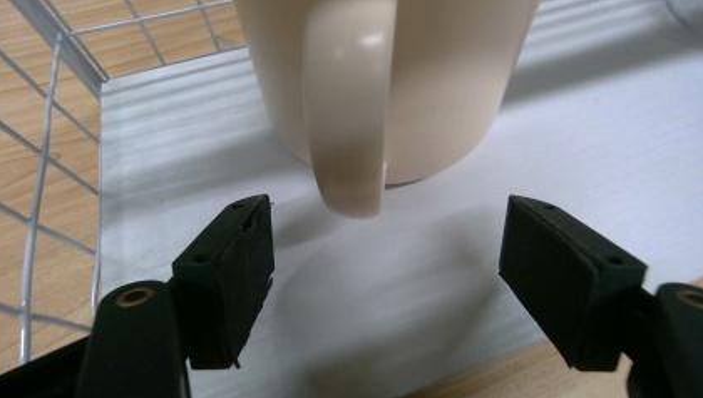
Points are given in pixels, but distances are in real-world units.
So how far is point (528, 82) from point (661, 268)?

About 8.2 centimetres.

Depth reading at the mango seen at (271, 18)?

Mango not visible.

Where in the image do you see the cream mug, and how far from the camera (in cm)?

(399, 74), 8.2 centimetres

